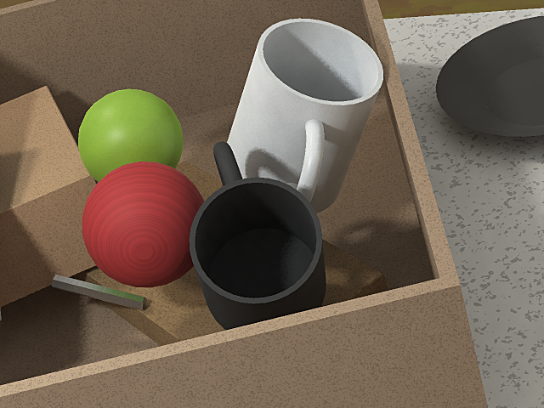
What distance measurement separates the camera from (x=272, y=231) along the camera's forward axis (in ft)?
3.038

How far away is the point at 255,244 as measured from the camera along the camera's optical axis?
92.4 centimetres

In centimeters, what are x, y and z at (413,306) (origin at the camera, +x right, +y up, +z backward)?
(6.8, -4.9, -77.0)

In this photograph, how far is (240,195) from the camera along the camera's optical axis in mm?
871

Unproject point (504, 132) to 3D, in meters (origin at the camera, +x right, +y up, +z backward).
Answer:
(0.149, 0.046, -1.027)

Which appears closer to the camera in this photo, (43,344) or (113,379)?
(113,379)

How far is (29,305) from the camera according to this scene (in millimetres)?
1028

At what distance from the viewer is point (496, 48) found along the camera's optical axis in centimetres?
111.4

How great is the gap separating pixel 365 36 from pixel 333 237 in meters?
0.190

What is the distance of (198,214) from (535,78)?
0.335 meters

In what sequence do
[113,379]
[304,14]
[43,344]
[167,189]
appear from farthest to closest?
[304,14]
[43,344]
[167,189]
[113,379]

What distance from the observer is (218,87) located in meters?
1.148

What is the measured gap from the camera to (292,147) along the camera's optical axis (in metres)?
0.911

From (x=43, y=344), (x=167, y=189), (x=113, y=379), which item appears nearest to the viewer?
(x=113, y=379)

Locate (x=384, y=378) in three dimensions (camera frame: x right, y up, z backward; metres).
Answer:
(0.056, -0.087, -0.796)

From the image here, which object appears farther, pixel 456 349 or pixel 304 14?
pixel 304 14

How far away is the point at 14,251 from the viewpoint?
3.197 feet

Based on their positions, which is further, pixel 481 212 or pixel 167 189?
pixel 481 212

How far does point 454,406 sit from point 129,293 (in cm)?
23.5

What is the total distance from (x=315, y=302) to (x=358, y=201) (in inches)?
6.12

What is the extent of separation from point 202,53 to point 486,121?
212 millimetres

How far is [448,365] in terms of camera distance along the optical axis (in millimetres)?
794
